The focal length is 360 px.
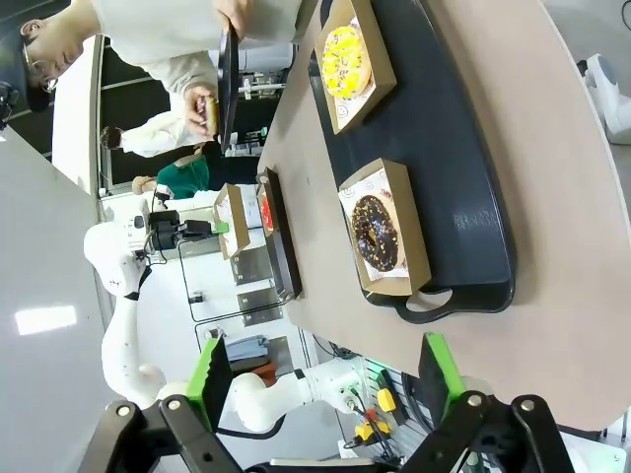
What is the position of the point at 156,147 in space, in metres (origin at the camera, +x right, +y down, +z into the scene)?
(-1.069, -0.654, 2.166)

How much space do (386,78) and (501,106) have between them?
0.138 m

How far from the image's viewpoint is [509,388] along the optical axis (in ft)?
0.913

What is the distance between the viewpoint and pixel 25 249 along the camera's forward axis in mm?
2021

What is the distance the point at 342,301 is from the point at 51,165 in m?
3.177

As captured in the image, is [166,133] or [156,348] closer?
[166,133]

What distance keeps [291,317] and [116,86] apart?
4118 millimetres

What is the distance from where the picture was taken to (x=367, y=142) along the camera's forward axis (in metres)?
0.450

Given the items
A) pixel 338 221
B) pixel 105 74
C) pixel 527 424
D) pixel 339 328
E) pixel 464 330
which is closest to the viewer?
pixel 527 424

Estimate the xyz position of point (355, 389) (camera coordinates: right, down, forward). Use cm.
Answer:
(12.0, 44.7, 104.0)

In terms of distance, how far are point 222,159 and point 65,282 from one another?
1.850 m

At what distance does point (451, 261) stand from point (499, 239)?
0.242 ft

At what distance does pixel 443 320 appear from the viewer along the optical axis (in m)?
0.370

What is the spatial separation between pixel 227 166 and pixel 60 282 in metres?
1.845

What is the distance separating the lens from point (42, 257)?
2.301 metres

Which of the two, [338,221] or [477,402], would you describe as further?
[338,221]

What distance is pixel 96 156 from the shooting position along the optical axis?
3.668 m

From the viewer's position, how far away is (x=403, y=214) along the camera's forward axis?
0.360 metres

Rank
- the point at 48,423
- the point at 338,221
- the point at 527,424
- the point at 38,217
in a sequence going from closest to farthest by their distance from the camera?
the point at 527,424 < the point at 338,221 < the point at 48,423 < the point at 38,217

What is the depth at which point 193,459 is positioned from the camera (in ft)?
0.240

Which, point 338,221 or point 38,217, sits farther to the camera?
point 38,217

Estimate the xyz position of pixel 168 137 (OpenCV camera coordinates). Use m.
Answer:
(-0.970, -0.704, 2.131)

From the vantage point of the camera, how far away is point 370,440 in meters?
0.934
